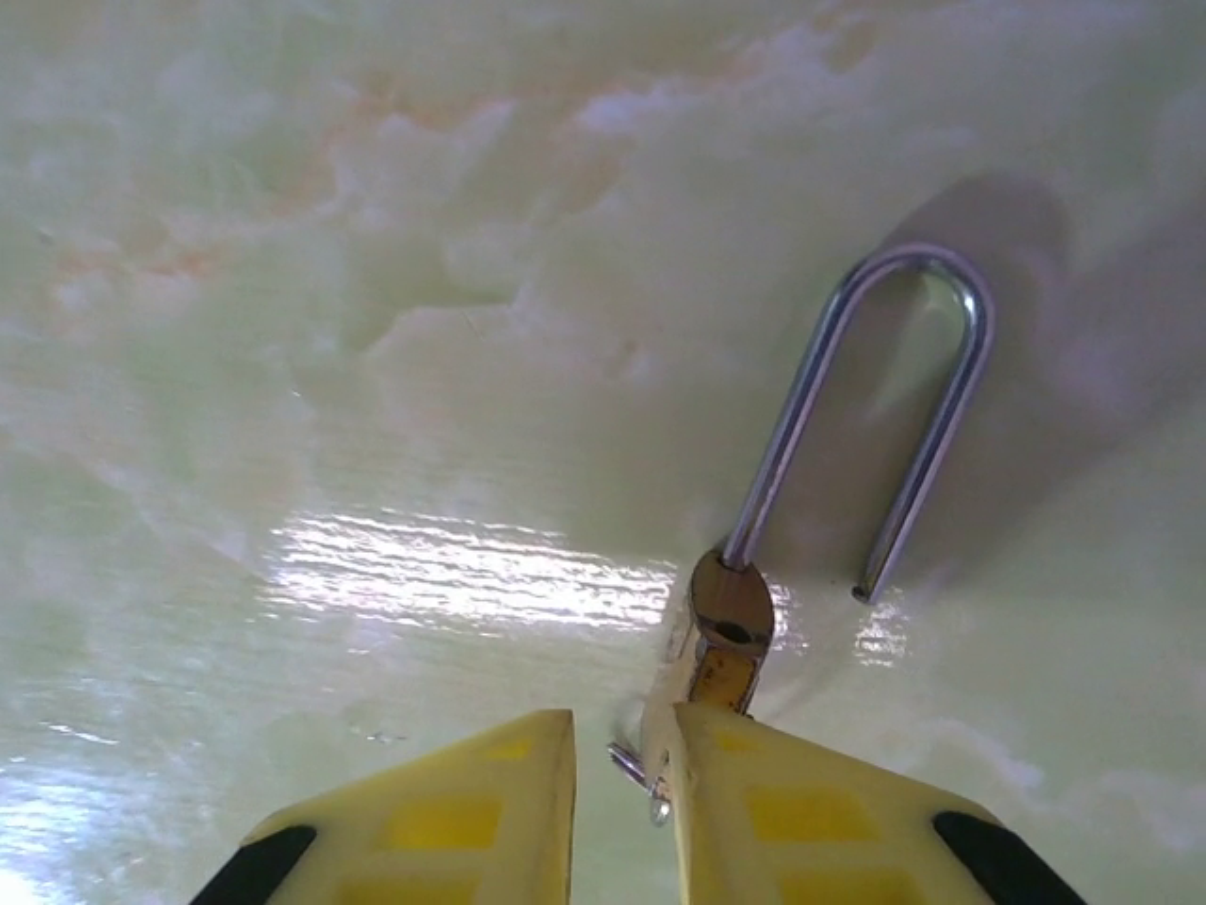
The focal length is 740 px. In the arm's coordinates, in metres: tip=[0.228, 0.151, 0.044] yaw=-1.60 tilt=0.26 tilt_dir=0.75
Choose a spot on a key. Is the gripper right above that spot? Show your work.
Key: pixel (643, 768)
Where the gripper would land: (656, 618)
Offset right in the picture ≈ -0.002 m
Offset up in the picture ≈ -0.030 m
Picture right, in the arm's axes = (cos(yaw), sin(yaw)) = (cos(-1.60), sin(-1.60)) = (-0.029, -1.000)
Picture up, in the arm's axes = (-sin(yaw), cos(yaw)) = (1.000, -0.029)
Move = offset right × picture right + offset up × picture up = -0.002 × (-0.029, -1.000) + (-0.030) × (1.000, -0.029) = (-0.030, 0.003) m
Target = tip + move = (0.228, 0.151) + (-0.030, 0.003) = (0.198, 0.154) m
Distance to move = √((-0.030)² + 0.003²) = 0.030 m
Lined up (within 0.02 m)? 0.030 ≥ 0.02, so no
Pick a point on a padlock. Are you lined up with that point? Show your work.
Padlock: pixel (730, 615)
Where the gripper would land: (656, 618)
Offset right in the picture ≈ 0.013 m
Offset up in the picture ≈ 0.009 m
Picture right, in the arm's axes = (cos(yaw), sin(yaw)) = (cos(-1.60), sin(-1.60)) = (-0.029, -1.000)
Picture up, in the arm's axes = (-sin(yaw), cos(yaw)) = (1.000, -0.029)
Move = offset right × picture right + offset up × picture up = 0.013 × (-0.029, -1.000) + 0.009 × (1.000, -0.029) = (0.009, -0.013) m
Target = tip + move = (0.228, 0.151) + (0.009, -0.013) = (0.237, 0.138) m
Distance to move = √(0.009² + (-0.013)²) = 0.016 m
Lined up (within 0.02 m)? 0.016 < 0.02, so yes
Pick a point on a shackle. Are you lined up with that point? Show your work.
Shackle: pixel (916, 253)
Where the gripper would land: (656, 618)
Offset right in the picture ≈ 0.038 m
Offset up in the picture ≈ 0.059 m
Picture right, in the arm's axes = (cos(yaw), sin(yaw)) = (cos(-1.60), sin(-1.60)) = (-0.029, -1.000)
Picture up, in the arm's axes = (-sin(yaw), cos(yaw)) = (1.000, -0.029)
Move = offset right × picture right + offset up × picture up = 0.038 × (-0.029, -1.000) + 0.059 × (1.000, -0.029) = (0.058, -0.040) m
Target = tip + move = (0.228, 0.151) + (0.058, -0.040) = (0.286, 0.111) m
Distance to move = √(0.058² + (-0.040)²) = 0.070 m
Lined up (within 0.02 m)? 0.070 ≥ 0.02, so no
